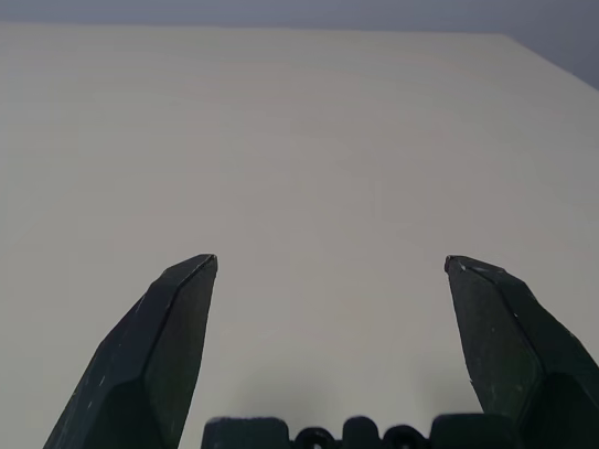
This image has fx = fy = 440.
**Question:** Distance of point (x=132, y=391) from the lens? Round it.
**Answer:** Approximately 8cm.

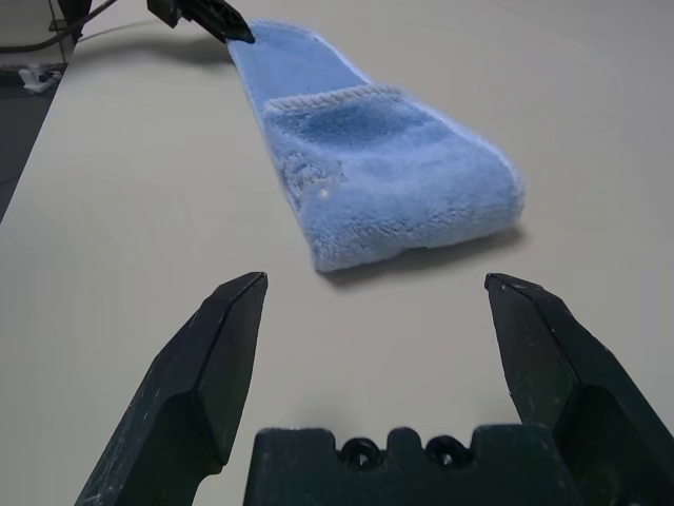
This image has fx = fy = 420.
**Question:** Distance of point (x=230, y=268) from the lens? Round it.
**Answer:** Approximately 21cm.

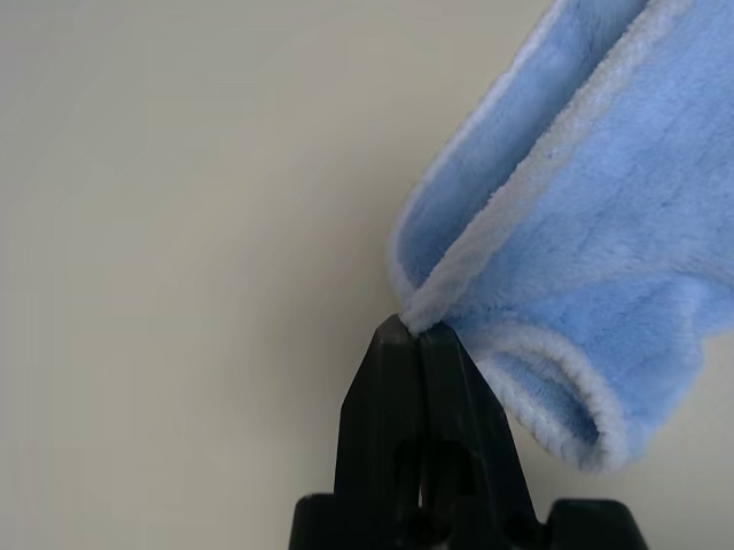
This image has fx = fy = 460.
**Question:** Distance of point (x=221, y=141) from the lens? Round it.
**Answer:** Approximately 21cm.

